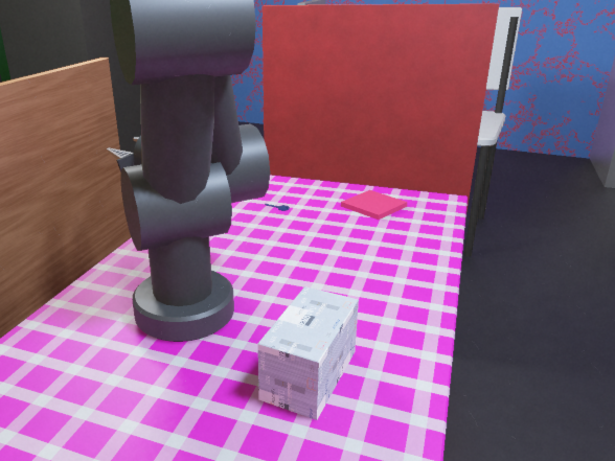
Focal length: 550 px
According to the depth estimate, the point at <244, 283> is 77 cm from the camera.
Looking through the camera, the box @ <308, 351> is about 52 cm away.
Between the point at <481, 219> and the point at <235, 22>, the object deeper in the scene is the point at <481, 219>.
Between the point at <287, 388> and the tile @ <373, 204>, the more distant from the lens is the tile @ <373, 204>.
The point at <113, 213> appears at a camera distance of 127 cm.
